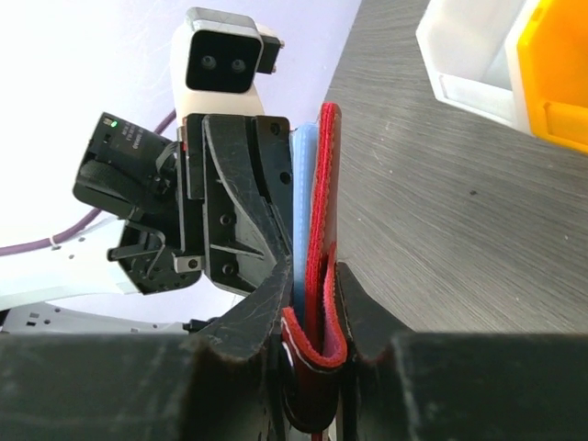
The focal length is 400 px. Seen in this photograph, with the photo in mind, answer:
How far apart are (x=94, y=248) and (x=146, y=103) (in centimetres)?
41.3

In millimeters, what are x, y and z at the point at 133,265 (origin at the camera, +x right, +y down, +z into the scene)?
(-135, 38, 345)

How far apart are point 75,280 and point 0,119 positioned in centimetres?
44.5

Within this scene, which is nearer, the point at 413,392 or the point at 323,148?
the point at 413,392

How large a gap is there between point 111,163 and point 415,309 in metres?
0.277

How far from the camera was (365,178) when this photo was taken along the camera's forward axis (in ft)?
1.634

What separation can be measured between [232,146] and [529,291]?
21.7 cm

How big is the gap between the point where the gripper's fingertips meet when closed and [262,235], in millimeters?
58

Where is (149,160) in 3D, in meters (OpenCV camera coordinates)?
(-0.104, -0.044, 0.295)

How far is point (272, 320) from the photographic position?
86 millimetres

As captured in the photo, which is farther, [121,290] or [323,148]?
[121,290]

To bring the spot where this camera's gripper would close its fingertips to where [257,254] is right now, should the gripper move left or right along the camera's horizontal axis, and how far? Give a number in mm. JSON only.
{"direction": "left", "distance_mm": 26}

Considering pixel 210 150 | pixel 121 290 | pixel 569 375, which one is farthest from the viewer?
pixel 121 290

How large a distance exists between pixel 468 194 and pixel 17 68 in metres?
0.674

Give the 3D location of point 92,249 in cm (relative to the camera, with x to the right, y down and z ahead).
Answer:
(-17.2, 2.5, 35.2)

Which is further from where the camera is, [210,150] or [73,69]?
[73,69]

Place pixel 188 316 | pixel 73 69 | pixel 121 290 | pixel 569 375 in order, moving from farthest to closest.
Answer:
pixel 188 316 > pixel 73 69 > pixel 121 290 > pixel 569 375

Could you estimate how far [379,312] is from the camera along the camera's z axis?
0.295ft

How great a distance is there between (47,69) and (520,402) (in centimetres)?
76.9

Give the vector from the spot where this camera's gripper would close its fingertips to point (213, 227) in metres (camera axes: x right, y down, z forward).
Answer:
(-0.054, -0.013, 0.084)

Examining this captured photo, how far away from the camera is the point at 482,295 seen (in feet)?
0.962

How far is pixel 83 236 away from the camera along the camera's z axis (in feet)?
1.194

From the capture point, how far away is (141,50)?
0.659m

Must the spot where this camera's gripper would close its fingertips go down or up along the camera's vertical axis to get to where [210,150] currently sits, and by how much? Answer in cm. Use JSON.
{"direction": "up", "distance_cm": 5.6}

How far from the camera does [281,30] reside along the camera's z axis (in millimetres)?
695

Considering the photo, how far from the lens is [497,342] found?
0.109 feet

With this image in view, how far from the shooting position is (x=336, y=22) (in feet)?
2.325
